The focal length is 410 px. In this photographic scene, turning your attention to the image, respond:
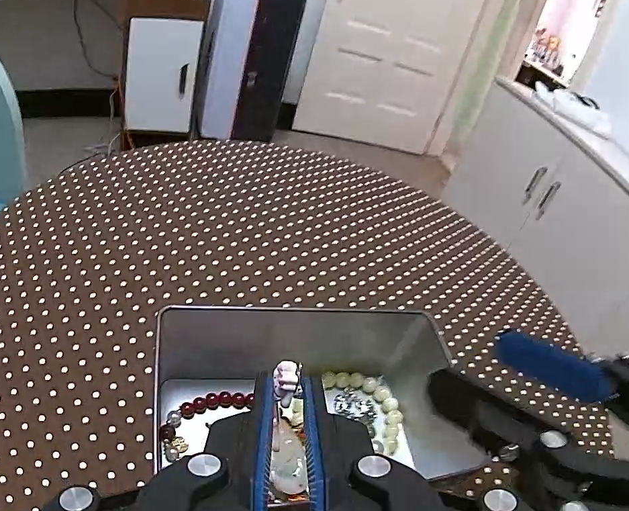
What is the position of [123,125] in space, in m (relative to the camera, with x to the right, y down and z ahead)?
(-0.740, -0.524, 1.440)

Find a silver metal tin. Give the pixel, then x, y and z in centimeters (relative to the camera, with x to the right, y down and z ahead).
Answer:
[286,336], at (-1.4, 4.2, 20.9)

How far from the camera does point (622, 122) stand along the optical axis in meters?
1.134

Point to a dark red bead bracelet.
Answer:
[215,401]

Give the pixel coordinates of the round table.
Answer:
(219, 225)

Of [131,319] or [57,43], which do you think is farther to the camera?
[57,43]

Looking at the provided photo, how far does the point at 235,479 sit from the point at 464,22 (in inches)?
94.53

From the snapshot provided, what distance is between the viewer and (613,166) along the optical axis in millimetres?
800

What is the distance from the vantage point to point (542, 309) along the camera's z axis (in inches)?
14.64

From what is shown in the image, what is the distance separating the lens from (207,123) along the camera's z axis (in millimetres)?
1680

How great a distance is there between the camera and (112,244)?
28.8cm

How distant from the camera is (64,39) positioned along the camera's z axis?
5.253 ft

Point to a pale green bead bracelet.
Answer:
(377, 395)

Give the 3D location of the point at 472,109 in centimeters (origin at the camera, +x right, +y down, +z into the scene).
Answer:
(96.5, -89.7, 227.7)

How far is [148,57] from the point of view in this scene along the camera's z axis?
1283 mm

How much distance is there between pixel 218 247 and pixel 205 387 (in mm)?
126

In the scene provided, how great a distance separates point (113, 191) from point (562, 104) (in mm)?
1237

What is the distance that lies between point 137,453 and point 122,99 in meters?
1.521

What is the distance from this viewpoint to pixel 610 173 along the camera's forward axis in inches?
31.01

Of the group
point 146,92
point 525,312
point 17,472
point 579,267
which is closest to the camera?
point 17,472

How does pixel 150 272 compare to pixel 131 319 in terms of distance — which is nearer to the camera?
pixel 131 319
